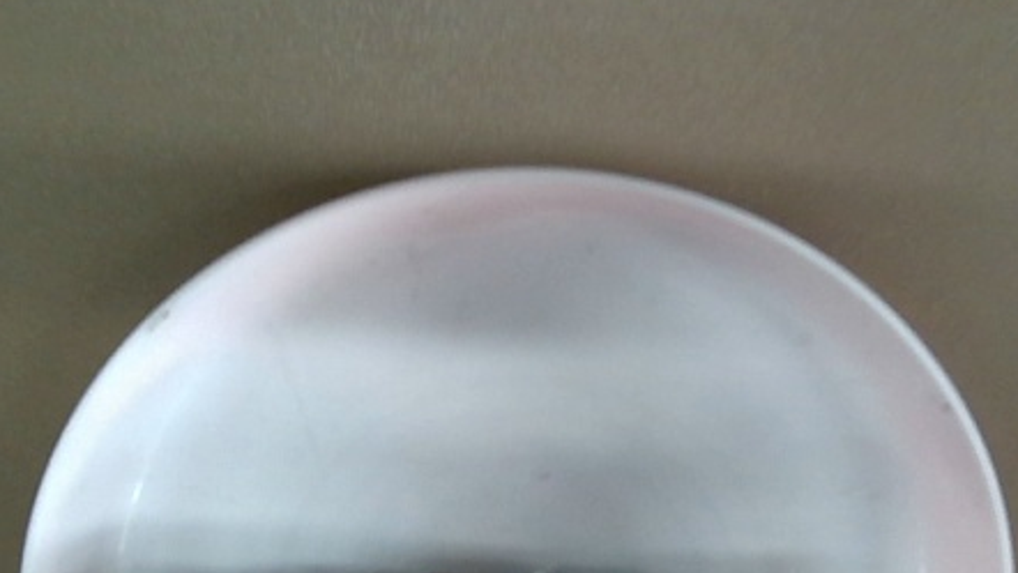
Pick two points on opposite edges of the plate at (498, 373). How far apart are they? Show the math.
Real size ~ 17.5 cm
Edge pixels: (31, 529), (1005, 529)
Size in pixels = 1005 - 31 = 974 px
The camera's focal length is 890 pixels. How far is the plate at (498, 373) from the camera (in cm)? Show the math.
Depth = focal length * real size / size in pixels = 890 * 17.5 / 974 = 16.0 cm
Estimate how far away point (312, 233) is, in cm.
14.6
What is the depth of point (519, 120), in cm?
16.1
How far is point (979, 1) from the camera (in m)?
0.161
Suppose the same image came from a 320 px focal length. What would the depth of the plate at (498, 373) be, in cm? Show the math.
Depth = focal length * real size / size in pixels = 320 * 17.5 / 974 = 5.7 cm
